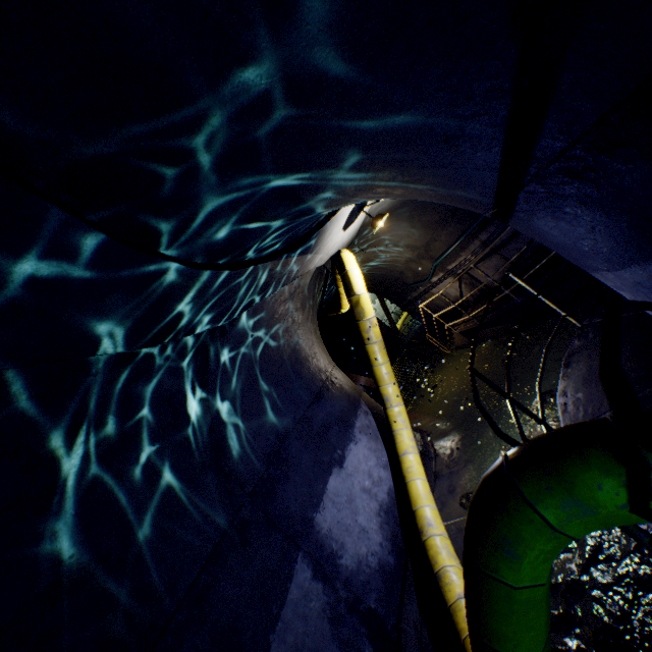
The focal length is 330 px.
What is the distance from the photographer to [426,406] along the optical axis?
9.91 meters

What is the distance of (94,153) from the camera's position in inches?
51.9

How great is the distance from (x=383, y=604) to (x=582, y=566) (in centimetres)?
245

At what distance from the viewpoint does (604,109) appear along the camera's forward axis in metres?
1.38

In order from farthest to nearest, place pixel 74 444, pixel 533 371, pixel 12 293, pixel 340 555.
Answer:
pixel 533 371 > pixel 340 555 > pixel 74 444 > pixel 12 293

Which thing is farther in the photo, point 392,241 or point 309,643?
point 392,241

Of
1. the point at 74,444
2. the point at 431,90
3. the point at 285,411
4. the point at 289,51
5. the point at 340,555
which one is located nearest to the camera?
the point at 289,51

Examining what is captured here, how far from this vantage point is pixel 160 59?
3.71ft

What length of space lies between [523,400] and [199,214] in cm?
660

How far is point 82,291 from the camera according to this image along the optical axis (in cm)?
167

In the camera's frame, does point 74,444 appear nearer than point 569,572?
Yes

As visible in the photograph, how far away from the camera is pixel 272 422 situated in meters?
5.19

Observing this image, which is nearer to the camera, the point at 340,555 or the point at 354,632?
the point at 354,632

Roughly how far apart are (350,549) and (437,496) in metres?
2.04

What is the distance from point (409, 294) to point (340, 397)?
753 centimetres

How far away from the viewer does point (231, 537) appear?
368 centimetres

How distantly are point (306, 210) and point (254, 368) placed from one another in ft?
9.83

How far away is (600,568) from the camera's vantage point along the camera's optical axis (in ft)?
9.82

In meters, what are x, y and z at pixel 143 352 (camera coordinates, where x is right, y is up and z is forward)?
(-1.59, -0.23, 2.83)

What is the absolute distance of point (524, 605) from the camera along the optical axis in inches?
62.9

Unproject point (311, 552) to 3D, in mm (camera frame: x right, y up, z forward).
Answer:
(-193, -2963, 4262)

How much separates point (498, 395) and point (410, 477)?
10.1ft

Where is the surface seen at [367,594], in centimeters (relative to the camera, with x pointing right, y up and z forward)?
(54, -351, 427)
